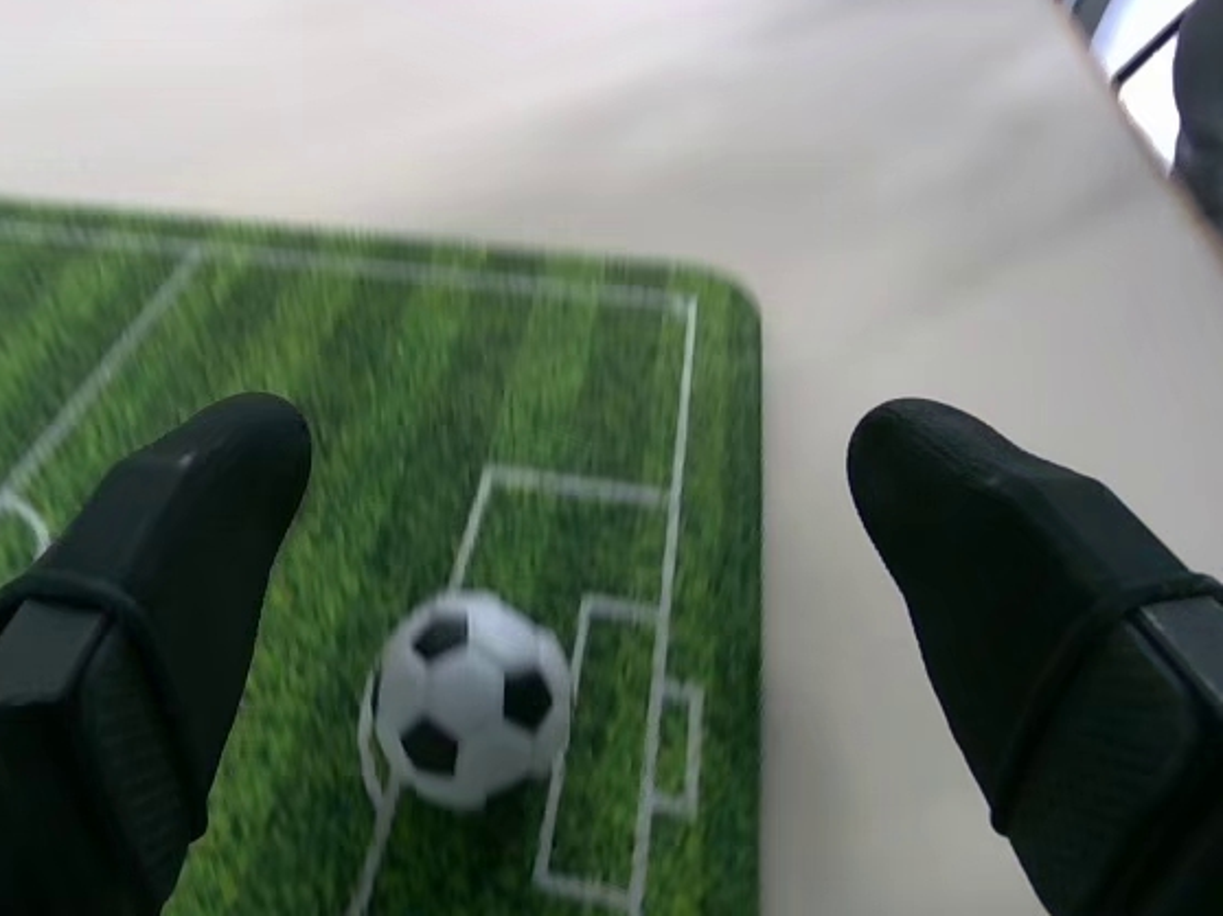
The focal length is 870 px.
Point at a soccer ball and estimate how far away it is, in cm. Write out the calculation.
Location: (470, 697)
Edges: (377, 740), (562, 654)
Size in pixels = sqrt((562 - 377)**2 + (740 - 654)**2) = 204 px
Actual size ~ 2.3 cm
Distance from the camera = focal length * actual size / size in pixels = 870 * 2.3 / 204 = 9.8 cm
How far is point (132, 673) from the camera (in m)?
0.07
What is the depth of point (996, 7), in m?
0.27
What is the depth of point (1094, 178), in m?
0.19
